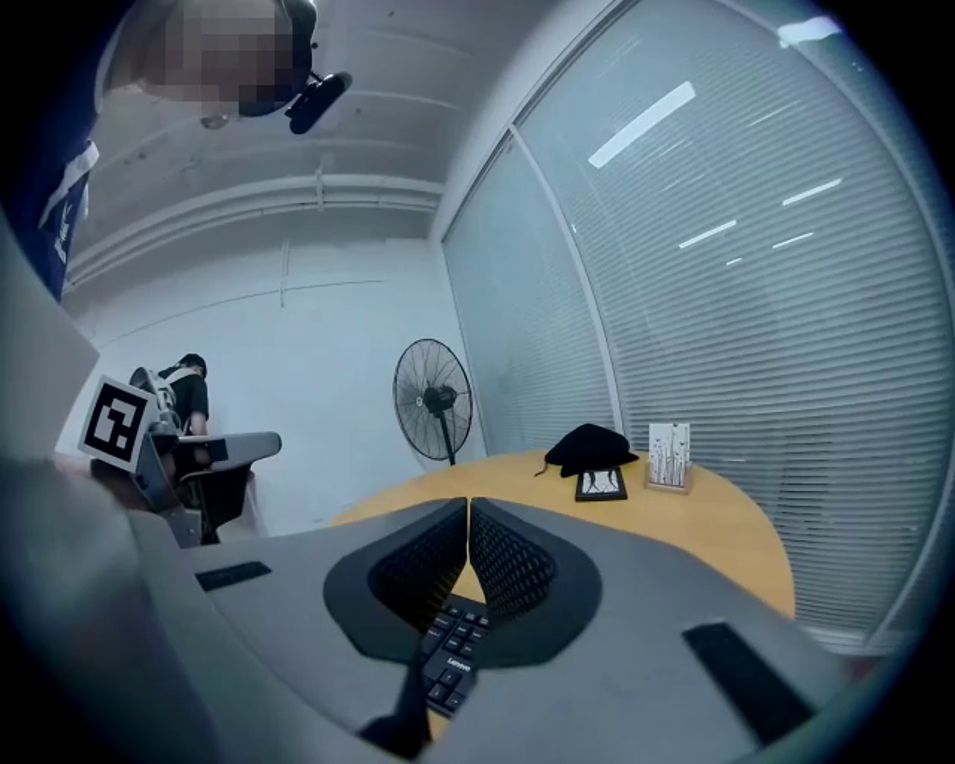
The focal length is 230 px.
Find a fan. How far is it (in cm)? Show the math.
Pixel: (433, 388)
Edges: (396, 406), (470, 398)
Size in the image = sqrt((470 - 396)^2 + (406 - 398)^2) = 74 px
Real size ≈ 51.3 cm
Distance = focal length * real size / size in the image = 230 * 51.3 / 74 = 159.4 cm
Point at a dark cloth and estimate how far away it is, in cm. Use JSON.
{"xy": [591, 446], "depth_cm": 62.0}
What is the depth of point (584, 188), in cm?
65.7
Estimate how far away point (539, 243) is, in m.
0.923
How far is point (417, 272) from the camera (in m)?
1.908
